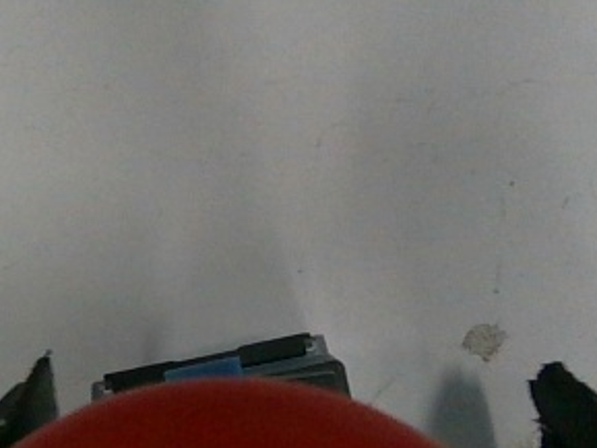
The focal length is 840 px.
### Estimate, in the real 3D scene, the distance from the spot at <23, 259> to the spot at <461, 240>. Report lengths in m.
Approximately 0.059 m.

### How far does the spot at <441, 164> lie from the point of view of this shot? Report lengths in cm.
Approximately 11.8 cm.

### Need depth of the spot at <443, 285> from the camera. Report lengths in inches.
Approximately 4.5 in.

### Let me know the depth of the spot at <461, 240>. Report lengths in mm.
Approximately 116 mm.

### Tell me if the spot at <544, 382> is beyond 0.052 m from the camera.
Yep.

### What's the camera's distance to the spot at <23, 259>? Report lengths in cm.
Approximately 11.0 cm.

